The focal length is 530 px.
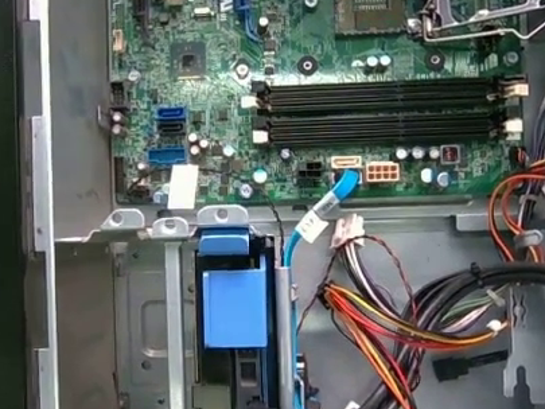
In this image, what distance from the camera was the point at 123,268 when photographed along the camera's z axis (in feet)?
1.112

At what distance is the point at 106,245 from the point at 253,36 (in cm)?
15.5

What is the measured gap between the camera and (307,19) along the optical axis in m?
0.336

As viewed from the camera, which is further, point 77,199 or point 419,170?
point 419,170

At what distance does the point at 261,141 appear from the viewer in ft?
1.010

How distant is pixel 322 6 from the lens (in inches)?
13.26

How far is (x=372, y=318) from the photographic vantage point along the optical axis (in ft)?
0.897

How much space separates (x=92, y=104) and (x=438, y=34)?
210 mm

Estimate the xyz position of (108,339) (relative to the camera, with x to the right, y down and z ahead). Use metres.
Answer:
(-0.101, 0.083, 0.315)

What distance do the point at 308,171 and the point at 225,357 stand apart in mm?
159

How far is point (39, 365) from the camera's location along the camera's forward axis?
16.9 cm

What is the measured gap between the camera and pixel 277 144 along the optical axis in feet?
1.063

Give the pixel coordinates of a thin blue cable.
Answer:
(316,226)

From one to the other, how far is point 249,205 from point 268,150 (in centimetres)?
3.6

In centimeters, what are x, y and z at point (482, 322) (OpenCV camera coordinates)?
(12.6, 7.1, 32.7)

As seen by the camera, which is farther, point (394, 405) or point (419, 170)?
point (419, 170)

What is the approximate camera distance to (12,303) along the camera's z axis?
164 mm

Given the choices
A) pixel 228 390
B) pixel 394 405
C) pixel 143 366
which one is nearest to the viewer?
pixel 228 390
